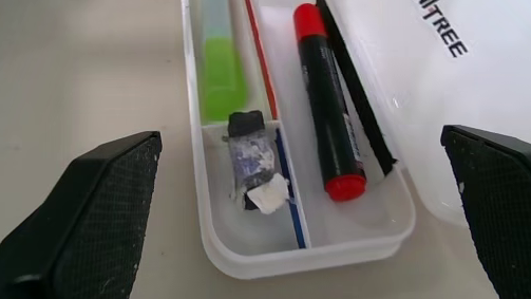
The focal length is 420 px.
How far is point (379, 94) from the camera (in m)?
0.20
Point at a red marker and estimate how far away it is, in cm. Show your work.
Position in the image: (324, 103)
Edges: (310, 105), (343, 99)
Apparent size = √((343 − 310)² + (105 − 99)²) = 34 px
Real size ≈ 1.6 cm
Depth = focal length × real size ÷ apparent size = 420 × 1.6 ÷ 34 = 19.8 cm
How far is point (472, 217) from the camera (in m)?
0.09
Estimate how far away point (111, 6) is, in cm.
23.5
